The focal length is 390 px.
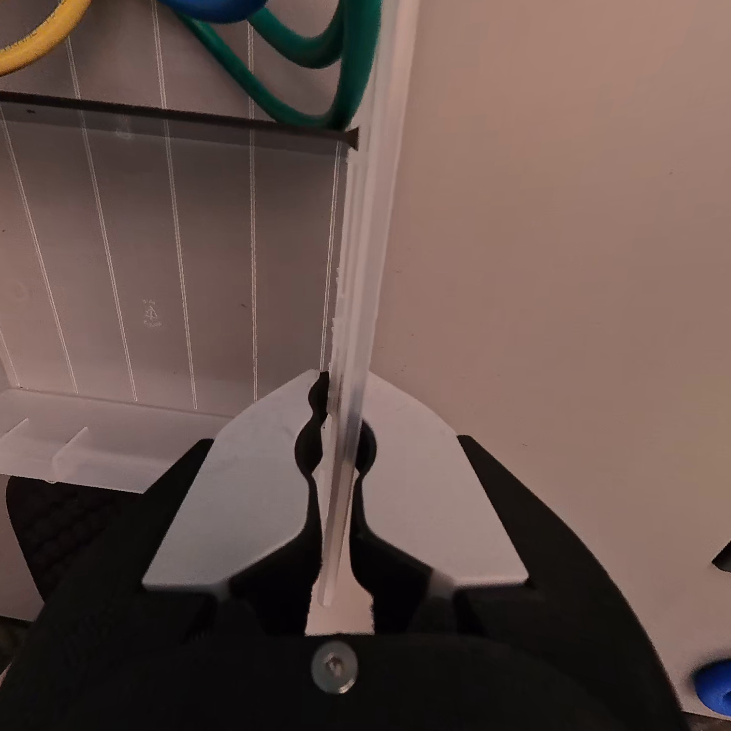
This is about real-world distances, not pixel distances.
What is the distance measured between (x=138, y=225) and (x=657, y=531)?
326 mm

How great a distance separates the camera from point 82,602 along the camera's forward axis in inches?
2.18

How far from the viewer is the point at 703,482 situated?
221 mm

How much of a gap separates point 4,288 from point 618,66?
0.909 ft

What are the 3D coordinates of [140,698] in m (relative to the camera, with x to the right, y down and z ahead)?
(-0.027, 0.041, 0.042)

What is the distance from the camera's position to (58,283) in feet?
0.607

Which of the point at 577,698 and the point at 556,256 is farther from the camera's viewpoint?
the point at 556,256

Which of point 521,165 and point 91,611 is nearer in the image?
point 91,611

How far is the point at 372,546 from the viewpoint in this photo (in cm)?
6.8

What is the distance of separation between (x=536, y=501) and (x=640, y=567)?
0.243 metres

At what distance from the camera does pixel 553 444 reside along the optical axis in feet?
0.702

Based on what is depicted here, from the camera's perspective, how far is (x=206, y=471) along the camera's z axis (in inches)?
3.25

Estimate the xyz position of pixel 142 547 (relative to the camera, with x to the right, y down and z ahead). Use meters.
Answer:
(-0.040, 0.033, 0.065)

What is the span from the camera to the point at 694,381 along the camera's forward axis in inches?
7.75

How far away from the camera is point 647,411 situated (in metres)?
0.204

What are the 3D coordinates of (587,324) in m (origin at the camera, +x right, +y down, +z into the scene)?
(0.100, -0.017, 0.187)

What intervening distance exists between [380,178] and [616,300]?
148 mm

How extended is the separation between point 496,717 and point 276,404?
0.080 meters

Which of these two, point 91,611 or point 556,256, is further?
point 556,256

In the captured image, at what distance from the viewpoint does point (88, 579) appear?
59mm

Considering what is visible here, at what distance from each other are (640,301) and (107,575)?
213 mm
